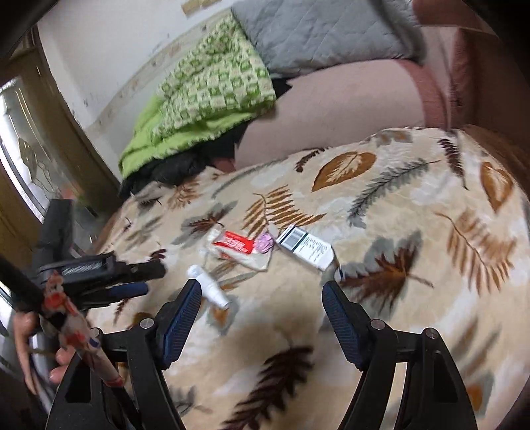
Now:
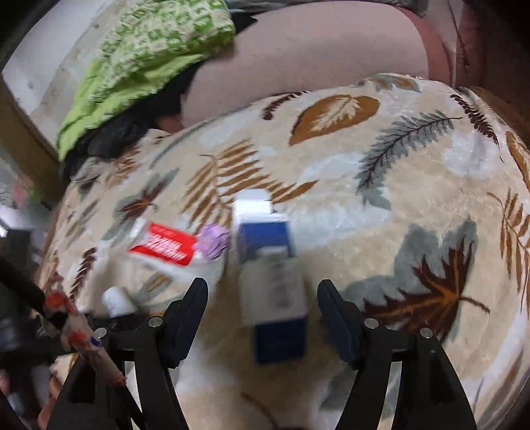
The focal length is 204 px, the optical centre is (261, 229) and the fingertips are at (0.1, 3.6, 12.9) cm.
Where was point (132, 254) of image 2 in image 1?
[212, 248]
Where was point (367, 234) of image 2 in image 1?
[350, 241]
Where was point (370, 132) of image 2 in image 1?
[364, 181]
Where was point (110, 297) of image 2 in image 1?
[194, 269]
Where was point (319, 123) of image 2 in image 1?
[332, 176]
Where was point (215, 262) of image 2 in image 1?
[264, 255]
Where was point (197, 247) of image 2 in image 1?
[254, 246]
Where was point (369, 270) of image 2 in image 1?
[349, 259]
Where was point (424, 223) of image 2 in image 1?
[386, 235]
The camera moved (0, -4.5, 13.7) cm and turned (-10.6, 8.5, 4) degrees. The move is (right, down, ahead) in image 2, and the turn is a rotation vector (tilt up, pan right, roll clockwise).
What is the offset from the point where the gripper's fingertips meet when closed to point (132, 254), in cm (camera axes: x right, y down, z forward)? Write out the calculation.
In image 1: (212, 248)
Lens distortion: too large to triangulate
Depth ~ 15.6 cm
Right of the camera ~ -11.6 cm
Down from the camera ~ 2.3 cm
Offset = (right, down, depth) - fingertips = (-11.6, 2.3, 15.6) - (0.1, 3.6, 12.9) = (-11.7, -1.3, 2.7) cm
Would closing now pinch that exact spot? no
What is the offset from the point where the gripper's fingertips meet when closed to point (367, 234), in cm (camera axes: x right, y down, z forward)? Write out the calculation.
In image 1: (350, 241)
Lens distortion: significant, but it mostly cancels in the depth
With the camera's turn undone = (350, 241) rotated by (10.6, -8.5, -4) degrees = (316, 198)
Parallax in x = 316 - 367 = -51 px
Pixels from centre = 316 - 261 = 55 px
Depth = (focal length * move right - pixels from centre * move ahead) / parallax = (204 * 0 - 55 * 13.7) / (-51) = (0 - 753.5) / (-51) = -753.5 / (-51) = 14.8 cm
Right of the camera ~ 8.5 cm
Down from the camera ~ 0.4 cm
Offset = (right, down, depth) - fingertips = (8.5, 0.4, 14.8) - (0.1, 3.6, 12.9) = (8.4, -3.2, 1.9) cm
Would closing now pinch that exact spot? no
